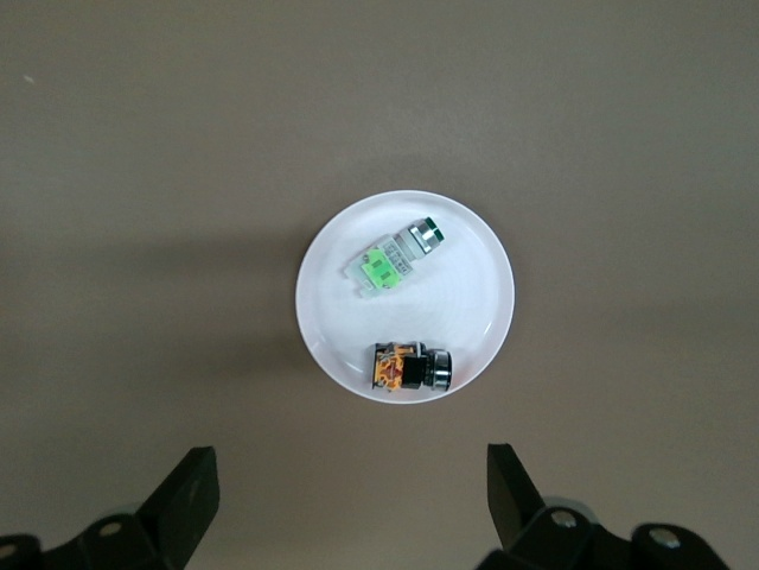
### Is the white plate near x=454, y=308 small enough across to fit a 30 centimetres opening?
Yes.

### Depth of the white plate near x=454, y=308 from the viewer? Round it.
41 centimetres or so.

